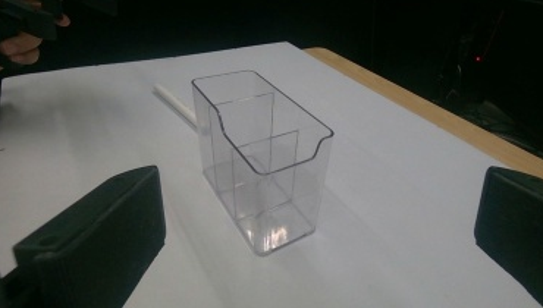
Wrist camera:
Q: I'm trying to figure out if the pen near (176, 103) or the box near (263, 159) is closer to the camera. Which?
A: box
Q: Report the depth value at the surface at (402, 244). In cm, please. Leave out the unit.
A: 27.4
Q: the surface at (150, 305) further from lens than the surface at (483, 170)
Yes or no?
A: no
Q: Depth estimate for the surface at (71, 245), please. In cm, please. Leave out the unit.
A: 5.6
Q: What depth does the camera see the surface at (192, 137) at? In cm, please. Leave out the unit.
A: 39.0
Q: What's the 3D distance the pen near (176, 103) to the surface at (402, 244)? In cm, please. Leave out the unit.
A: 32.4
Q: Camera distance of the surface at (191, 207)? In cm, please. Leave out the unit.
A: 29.6
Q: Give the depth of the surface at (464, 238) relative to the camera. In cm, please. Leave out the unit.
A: 28.2
